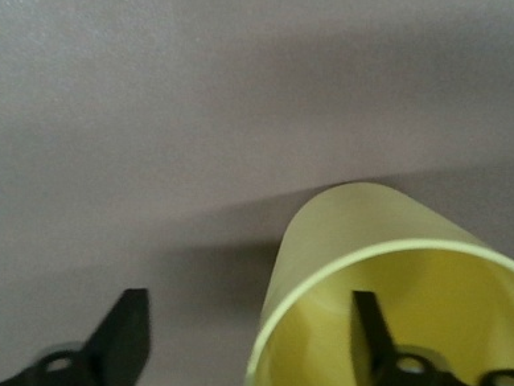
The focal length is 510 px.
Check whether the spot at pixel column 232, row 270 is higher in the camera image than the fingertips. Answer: yes
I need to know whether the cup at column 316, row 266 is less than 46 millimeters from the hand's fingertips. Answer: no
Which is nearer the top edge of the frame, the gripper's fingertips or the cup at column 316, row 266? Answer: the cup at column 316, row 266
